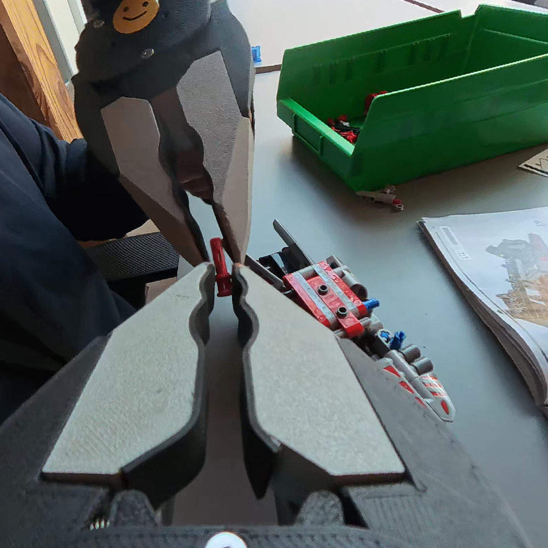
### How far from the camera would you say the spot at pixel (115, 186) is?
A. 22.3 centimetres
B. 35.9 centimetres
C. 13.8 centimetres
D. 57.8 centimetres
B

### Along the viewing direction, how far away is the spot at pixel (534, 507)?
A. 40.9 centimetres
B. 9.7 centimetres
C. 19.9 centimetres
C

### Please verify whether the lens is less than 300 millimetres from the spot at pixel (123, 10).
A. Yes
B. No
A

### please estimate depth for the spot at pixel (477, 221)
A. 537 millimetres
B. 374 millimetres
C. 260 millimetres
B

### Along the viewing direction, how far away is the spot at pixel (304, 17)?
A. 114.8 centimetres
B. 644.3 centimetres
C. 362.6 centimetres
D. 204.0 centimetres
A

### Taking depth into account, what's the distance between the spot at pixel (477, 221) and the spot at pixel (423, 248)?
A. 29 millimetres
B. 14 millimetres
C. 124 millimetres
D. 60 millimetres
D

